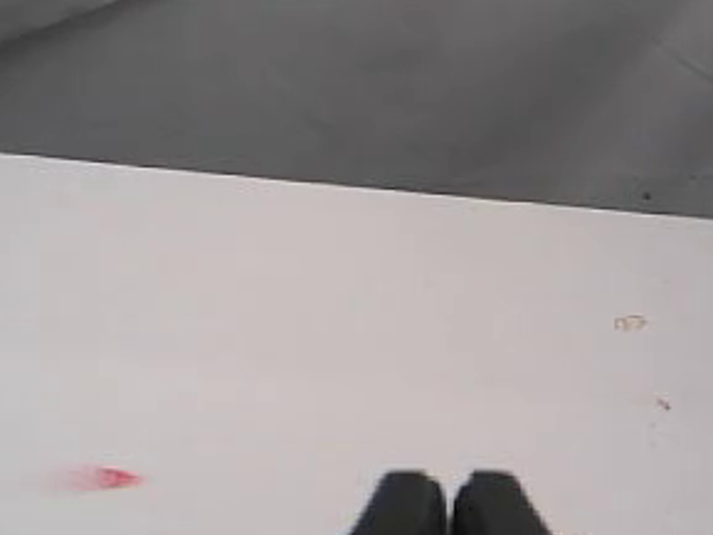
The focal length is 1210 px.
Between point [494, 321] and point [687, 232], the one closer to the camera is point [494, 321].
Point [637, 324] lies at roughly 22.1 inches from the camera.
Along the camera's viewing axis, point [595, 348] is 21.2 inches out.
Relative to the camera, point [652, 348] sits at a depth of 21.3 inches.
